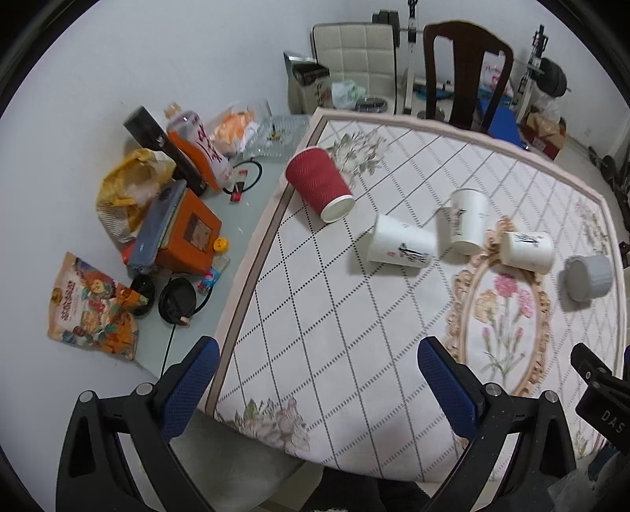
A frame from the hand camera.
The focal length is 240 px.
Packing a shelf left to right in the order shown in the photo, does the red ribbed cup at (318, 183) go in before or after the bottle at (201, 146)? After
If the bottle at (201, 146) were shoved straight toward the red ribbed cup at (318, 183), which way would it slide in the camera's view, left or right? Right
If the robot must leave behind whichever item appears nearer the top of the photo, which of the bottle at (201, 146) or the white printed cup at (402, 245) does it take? The white printed cup
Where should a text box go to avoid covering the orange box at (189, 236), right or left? Right
